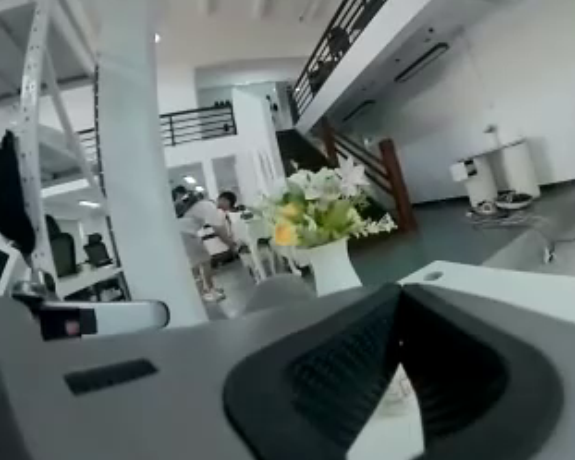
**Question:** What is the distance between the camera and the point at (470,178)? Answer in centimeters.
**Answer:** Approx. 301.6 cm.

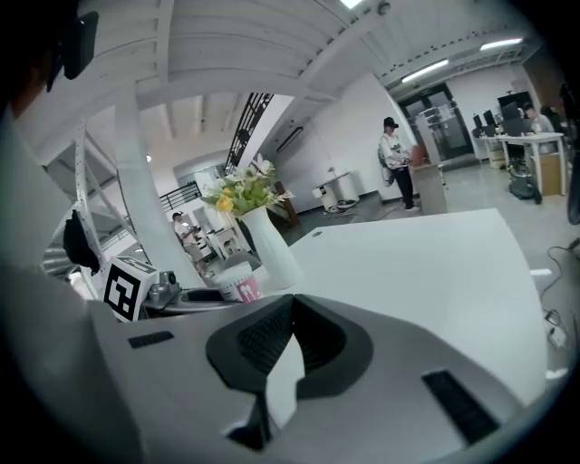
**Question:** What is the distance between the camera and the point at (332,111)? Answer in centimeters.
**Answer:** Approx. 262.3 cm.

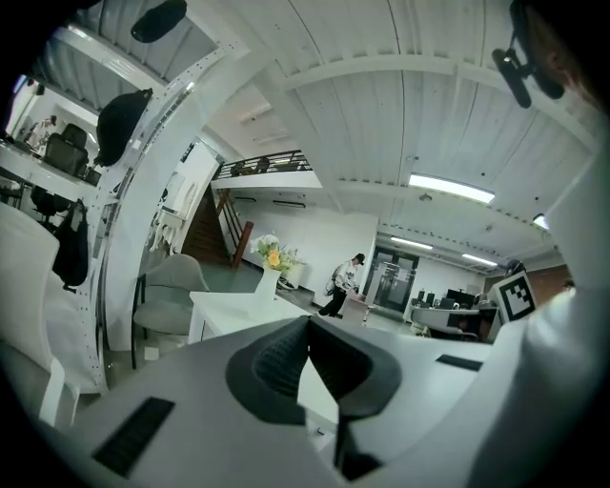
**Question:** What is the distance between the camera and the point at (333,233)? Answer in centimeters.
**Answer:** Approx. 395.2 cm.

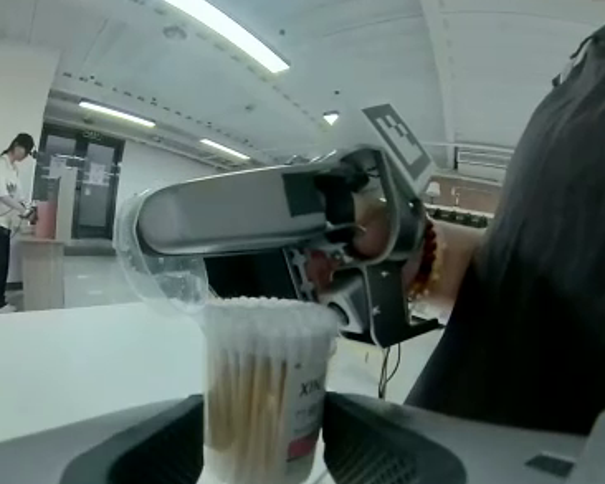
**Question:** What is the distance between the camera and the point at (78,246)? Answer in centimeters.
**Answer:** Approx. 381.9 cm.

